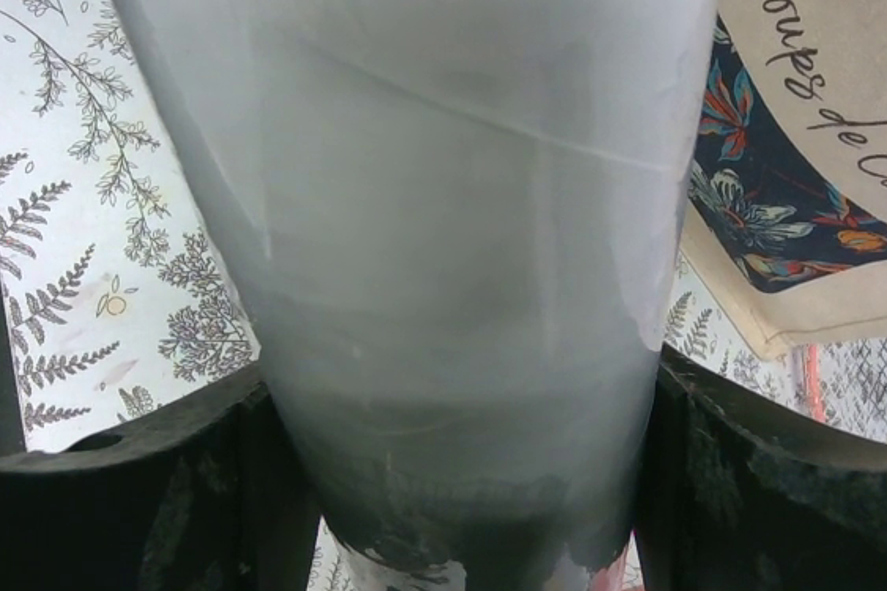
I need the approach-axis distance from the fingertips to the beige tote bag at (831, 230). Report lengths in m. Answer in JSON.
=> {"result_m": 0.118}
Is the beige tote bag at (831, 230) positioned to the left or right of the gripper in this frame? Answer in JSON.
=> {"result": "right"}
